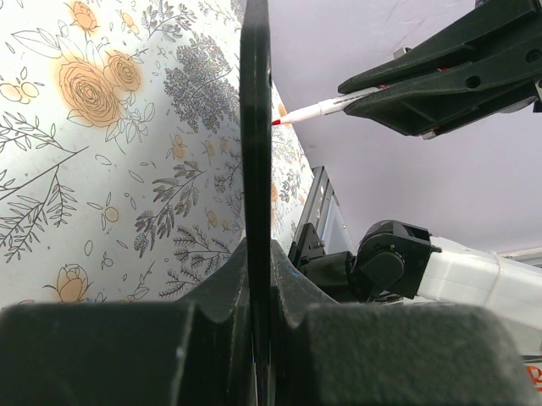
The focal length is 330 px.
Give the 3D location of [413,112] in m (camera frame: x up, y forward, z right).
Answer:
(0.070, 0.248, 0.112)

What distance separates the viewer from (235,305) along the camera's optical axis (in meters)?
0.077

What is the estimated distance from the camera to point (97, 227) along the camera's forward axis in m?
0.182

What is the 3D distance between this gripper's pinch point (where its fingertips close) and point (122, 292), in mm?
91

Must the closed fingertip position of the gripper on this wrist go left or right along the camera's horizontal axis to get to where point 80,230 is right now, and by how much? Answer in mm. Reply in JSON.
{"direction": "left", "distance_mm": 95}

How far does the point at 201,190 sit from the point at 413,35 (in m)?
0.430

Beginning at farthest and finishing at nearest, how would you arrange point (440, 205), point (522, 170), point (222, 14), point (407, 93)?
point (440, 205) > point (522, 170) > point (222, 14) > point (407, 93)

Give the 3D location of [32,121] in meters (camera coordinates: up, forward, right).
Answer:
(0.043, 0.165, -0.117)

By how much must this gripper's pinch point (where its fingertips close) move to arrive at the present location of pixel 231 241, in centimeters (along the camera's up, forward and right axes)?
(-1.4, 14.9, -2.8)

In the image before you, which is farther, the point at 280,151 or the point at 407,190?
the point at 407,190

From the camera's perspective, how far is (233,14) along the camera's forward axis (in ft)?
1.486

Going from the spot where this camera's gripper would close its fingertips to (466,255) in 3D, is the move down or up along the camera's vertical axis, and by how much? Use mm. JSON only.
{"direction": "down", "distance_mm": 32}

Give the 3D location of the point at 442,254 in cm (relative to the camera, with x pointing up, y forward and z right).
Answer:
(-4.8, 33.0, 17.9)

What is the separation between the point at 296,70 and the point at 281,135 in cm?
14.2

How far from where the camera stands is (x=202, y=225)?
26.7cm

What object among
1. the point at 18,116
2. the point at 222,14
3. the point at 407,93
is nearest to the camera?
the point at 18,116

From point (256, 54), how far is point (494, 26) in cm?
22.5

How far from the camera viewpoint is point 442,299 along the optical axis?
13.19 inches

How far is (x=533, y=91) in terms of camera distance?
218mm

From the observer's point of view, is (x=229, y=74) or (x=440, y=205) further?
(x=440, y=205)

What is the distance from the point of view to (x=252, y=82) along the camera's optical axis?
59 millimetres

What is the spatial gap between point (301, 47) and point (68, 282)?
0.507m

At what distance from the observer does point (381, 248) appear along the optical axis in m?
0.352

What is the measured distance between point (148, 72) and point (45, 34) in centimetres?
8.0

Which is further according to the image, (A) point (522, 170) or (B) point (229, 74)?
(A) point (522, 170)

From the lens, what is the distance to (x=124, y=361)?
0.030m

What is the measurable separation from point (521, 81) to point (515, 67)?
12mm
